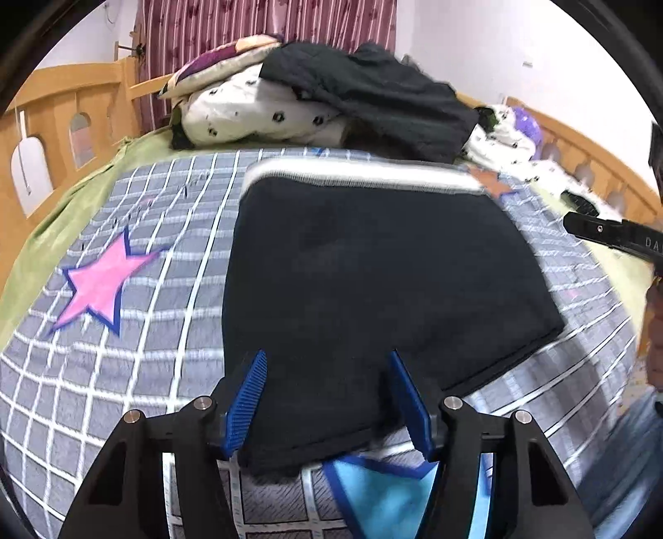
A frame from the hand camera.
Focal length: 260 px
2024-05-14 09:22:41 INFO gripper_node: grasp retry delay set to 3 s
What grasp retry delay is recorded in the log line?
The recorded grasp retry delay is 3 s.
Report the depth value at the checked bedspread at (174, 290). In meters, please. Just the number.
0.203
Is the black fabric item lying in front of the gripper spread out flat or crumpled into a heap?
It is spread out flat.
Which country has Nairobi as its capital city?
Nairobi is the capital city of Kenya.
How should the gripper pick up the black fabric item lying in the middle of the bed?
It should pinch the fabric gently at an edge and lift it slowly so that it does not bunch up.
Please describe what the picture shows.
A gripper with blue-padded fingers is positioned over a black fabric item with a pale band, lying on a checked bedspread with star shapes, while a pile of clothes and other fabrics rests towards the back of a wooden-framed bed.
